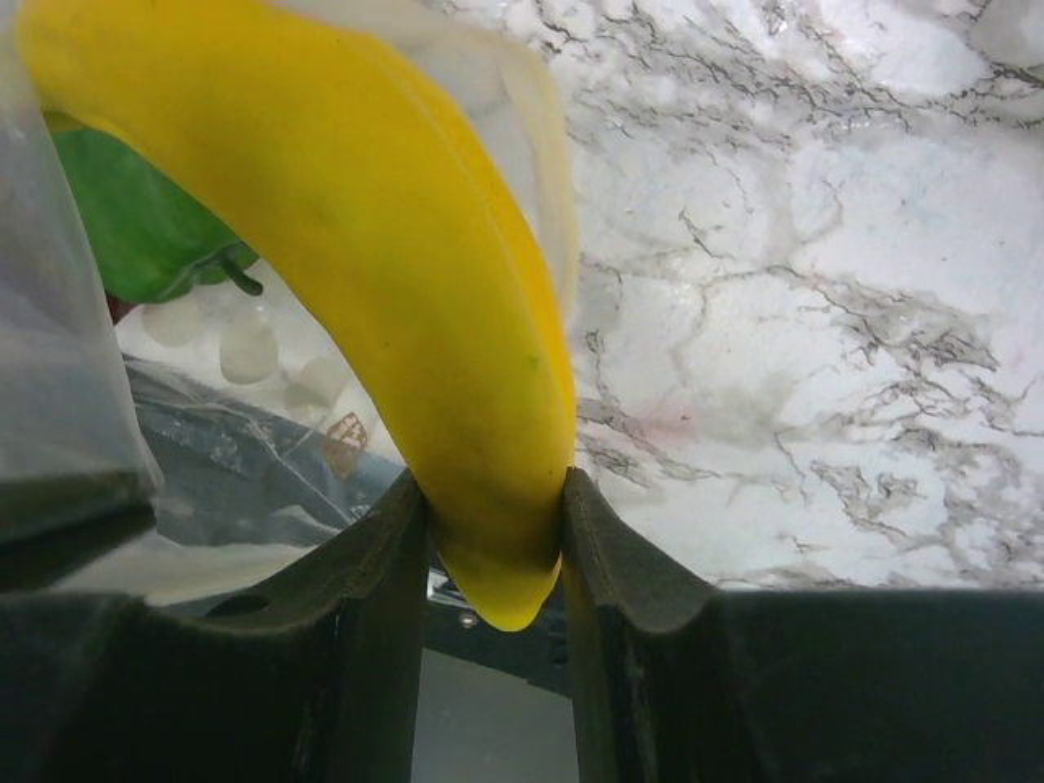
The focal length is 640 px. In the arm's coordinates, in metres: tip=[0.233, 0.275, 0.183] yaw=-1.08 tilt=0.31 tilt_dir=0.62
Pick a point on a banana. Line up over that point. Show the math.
Banana: pixel (291, 121)
Spot straight below the gripper: (500, 479)
Error right in the picture ~ -0.026 m
Error up in the picture ~ 0.082 m
Picture right, in the arm's axes = (cos(yaw), sin(yaw)) = (cos(-1.08), sin(-1.08)) = (0.471, -0.882)
Picture up, in the arm's axes = (-sin(yaw), cos(yaw)) = (0.882, 0.471)
Move = error right * picture right + error up * picture up = -0.026 * (0.471, -0.882) + 0.082 * (0.882, 0.471) = (0.060, 0.062) m
Goal = tip + move = (0.233, 0.275) + (0.060, 0.062) = (0.293, 0.337) m
Length of the move = sqrt(0.060**2 + 0.062**2) = 0.086 m
Lined up before moving (within 0.02 m)? 0.086 >= 0.02, so no
